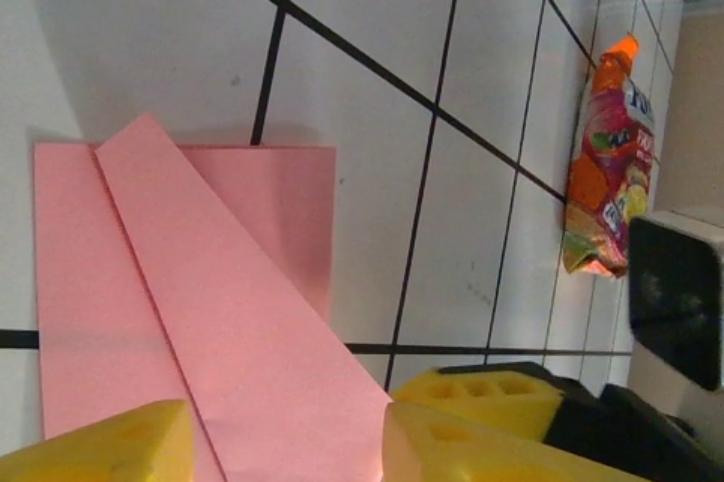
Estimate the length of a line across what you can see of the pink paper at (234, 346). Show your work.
Physical size ≈ 3.7 cm
Endpoints: (182, 368), (316, 312)
Apparent size = √((316 - 182)² + (368 - 312)²) = 145 px
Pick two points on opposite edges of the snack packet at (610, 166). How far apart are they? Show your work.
Physical size ≈ 15.0 cm
Endpoints: (597, 272), (626, 38)
Apparent size = √((626 - 597)² + (272 - 38)²) = 236 px
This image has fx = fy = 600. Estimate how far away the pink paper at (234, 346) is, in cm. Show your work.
Depth = focal length · physical size / apparent size = 600 · 3.7 / 145 = 15.3 cm
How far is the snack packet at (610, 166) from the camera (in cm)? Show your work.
Depth = focal length · physical size / apparent size = 600 · 15.0 / 236 = 38.1 cm
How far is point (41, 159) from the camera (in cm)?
12.3
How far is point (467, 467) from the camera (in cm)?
7.0
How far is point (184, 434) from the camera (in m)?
0.085
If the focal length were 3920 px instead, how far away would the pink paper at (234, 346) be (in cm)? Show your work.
Depth = focal length · physical size / apparent size = 3920 · 3.7 / 145 = 100.0 cm
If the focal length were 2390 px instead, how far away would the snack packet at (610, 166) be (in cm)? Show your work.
Depth = focal length · physical size / apparent size = 2390 · 15.0 / 236 = 151.9 cm
